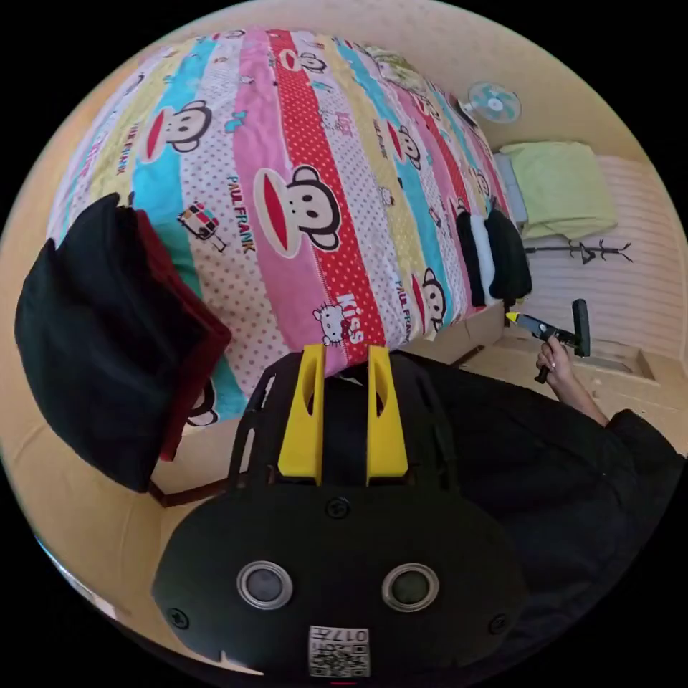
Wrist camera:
Query: Quick one: depth of point (384, 455)?
Result: 0.066 m
Query: Where along the depth axis is point (494, 206), counting from the camera?
Result: 0.709 m
Query: What's nearer the camera in this picture, point (334, 206) or point (378, 270)?
Result: point (334, 206)
Query: Estimate how far from the lens point (387, 332) is.
Result: 0.446 m
Query: Along the viewing direction, how far away is point (454, 289)?
Result: 0.571 m
Query: How far back from the lens is point (293, 213)?
Result: 0.314 m
